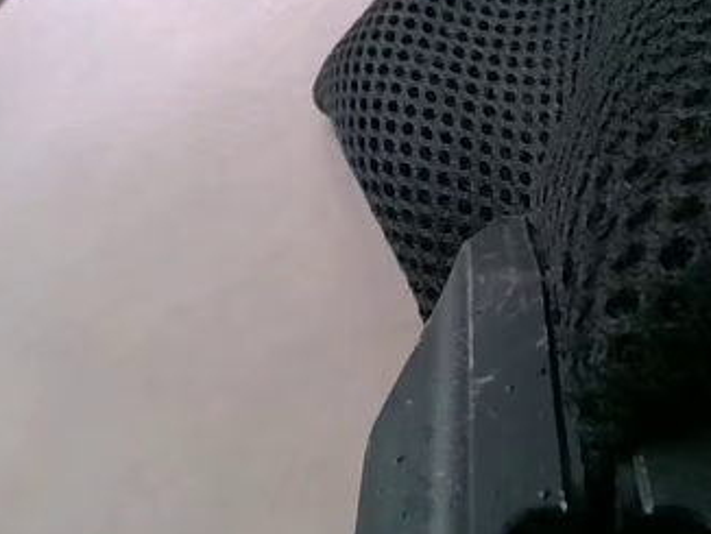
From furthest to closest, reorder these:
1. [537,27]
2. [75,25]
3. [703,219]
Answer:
1. [75,25]
2. [537,27]
3. [703,219]

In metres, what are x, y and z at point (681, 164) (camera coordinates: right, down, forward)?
(0.025, -0.008, 0.063)

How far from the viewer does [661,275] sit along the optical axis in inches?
2.29

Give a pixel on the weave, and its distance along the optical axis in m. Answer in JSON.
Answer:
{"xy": [685, 86], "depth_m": 0.072}

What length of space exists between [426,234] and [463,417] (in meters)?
0.071

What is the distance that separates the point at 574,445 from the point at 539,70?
0.087 meters

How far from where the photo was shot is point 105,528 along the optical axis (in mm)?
155

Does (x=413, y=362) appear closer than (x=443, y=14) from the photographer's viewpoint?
Yes

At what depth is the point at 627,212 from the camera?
0.063 metres

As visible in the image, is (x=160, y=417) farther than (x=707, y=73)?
Yes

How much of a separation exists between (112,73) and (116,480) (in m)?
0.087

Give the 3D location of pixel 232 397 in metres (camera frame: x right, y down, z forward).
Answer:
(-0.021, 0.023, 0.159)

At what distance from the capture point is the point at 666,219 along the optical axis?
0.060 metres

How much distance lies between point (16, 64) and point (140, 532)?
0.108m

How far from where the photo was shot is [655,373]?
59 millimetres

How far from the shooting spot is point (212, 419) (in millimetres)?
158

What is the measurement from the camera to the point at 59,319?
173 millimetres

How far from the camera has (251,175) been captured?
17.6cm
